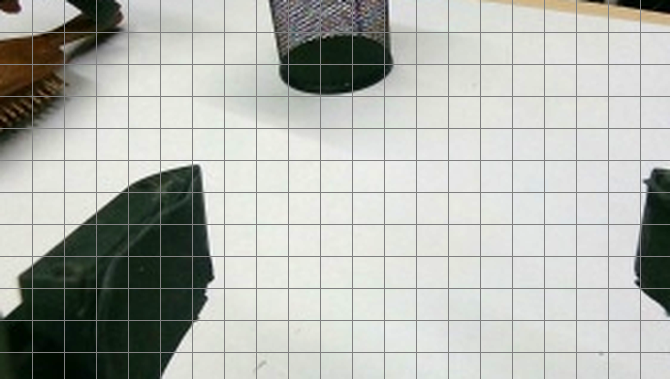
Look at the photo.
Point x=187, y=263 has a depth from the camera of 85 mm.
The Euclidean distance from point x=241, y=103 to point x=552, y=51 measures 227 mm.
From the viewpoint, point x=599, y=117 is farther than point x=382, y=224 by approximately 47 mm.
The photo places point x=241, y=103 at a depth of 353 mm.
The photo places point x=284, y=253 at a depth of 241 mm.
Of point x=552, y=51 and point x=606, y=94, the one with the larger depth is point x=552, y=51.
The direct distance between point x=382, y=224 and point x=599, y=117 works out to 155 mm.
